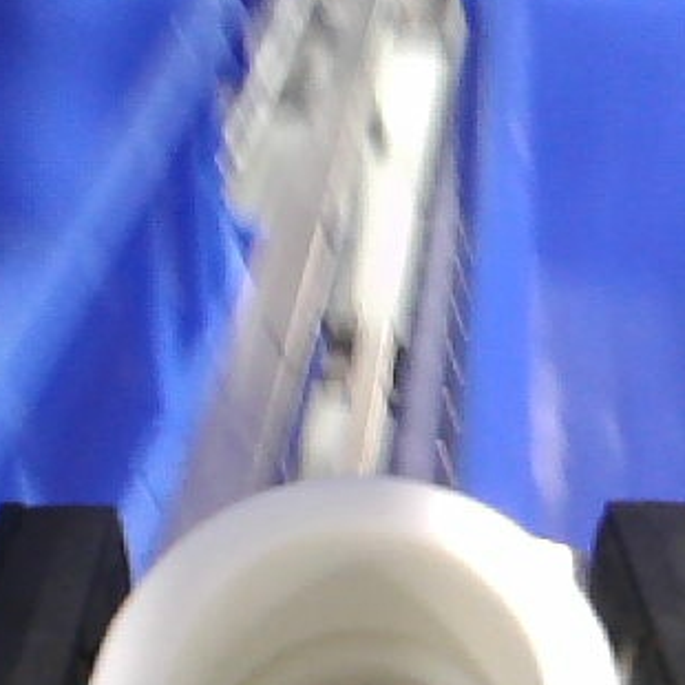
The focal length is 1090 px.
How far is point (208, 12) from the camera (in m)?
0.52
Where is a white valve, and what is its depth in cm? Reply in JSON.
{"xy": [354, 664], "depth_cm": 10.6}
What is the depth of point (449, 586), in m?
0.10
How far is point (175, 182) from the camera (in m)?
0.47
